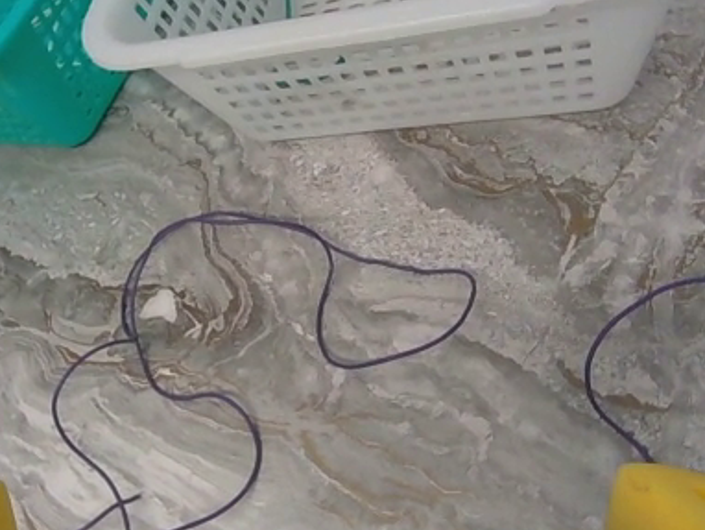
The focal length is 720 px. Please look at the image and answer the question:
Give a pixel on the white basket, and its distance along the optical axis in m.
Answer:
[447,67], 0.293 m

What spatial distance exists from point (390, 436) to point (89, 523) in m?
0.126

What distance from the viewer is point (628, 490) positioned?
93 millimetres

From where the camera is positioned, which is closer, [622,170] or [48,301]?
[622,170]

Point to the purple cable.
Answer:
(229,220)

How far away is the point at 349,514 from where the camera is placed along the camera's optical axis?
0.273 meters

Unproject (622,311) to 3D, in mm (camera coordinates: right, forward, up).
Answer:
(103, 283, -17)

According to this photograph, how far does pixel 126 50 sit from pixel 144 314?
0.427 ft

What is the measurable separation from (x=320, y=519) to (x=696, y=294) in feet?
0.539

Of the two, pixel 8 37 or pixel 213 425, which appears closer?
pixel 213 425

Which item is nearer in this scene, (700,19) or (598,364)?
(598,364)

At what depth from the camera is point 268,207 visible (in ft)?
1.200

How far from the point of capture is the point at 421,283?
31.5cm

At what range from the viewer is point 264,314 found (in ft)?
1.090

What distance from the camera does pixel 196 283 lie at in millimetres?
353

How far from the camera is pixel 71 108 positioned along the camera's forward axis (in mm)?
410

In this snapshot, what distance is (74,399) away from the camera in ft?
1.113

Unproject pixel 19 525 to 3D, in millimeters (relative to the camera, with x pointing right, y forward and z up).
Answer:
(-147, 312, -115)

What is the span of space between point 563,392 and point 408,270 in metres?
0.084
